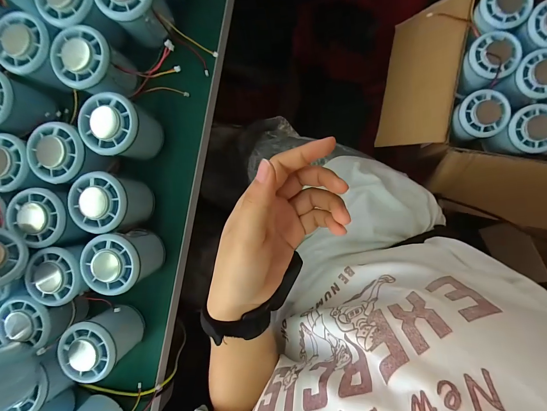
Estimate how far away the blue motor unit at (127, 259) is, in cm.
26.7
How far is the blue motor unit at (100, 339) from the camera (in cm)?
27.1
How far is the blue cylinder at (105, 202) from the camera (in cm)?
26.7
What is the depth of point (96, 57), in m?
0.240
